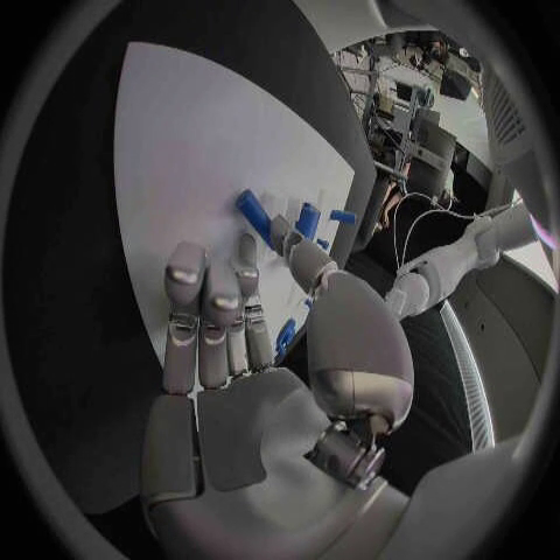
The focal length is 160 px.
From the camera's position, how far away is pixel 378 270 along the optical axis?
262.1 centimetres

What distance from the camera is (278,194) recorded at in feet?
0.476

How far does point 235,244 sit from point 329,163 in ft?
0.551

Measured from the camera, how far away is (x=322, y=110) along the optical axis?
136 millimetres

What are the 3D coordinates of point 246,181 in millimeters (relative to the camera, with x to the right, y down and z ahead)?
(-22, -61, 112)

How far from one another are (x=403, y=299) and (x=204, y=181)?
1.310ft

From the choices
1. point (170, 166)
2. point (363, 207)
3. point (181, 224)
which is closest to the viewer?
point (170, 166)

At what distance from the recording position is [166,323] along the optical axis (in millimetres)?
106

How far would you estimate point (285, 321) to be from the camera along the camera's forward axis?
0.328 metres

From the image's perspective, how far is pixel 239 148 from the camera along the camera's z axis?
95 millimetres

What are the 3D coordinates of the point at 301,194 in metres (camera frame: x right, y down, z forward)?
(0.031, -0.081, 0.173)

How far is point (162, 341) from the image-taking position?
108 millimetres

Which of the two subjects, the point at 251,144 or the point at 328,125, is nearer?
the point at 251,144

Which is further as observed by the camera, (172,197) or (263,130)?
(263,130)

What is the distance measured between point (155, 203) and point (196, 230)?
0.033 meters

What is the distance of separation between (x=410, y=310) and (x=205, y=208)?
431mm

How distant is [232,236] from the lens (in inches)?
4.96

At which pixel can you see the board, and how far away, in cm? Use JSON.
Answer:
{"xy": [175, 153], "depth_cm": 6.5}
